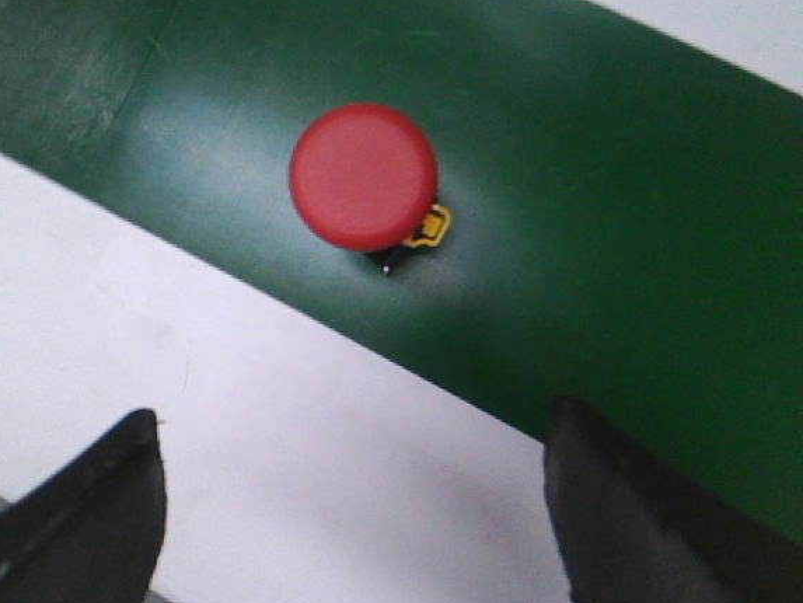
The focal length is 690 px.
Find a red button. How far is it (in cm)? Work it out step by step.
Pixel: (362, 171)
Edge pixels: (290, 177), (436, 177)
Span in the image = 436 − 290 = 146 px
Actual span ≈ 3.6 cm
Depth = focal length × actual span ÷ span in the image = 690 × 3.6 ÷ 146 = 17.0 cm
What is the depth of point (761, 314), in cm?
24.0
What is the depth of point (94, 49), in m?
0.267
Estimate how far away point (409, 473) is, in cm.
30.8
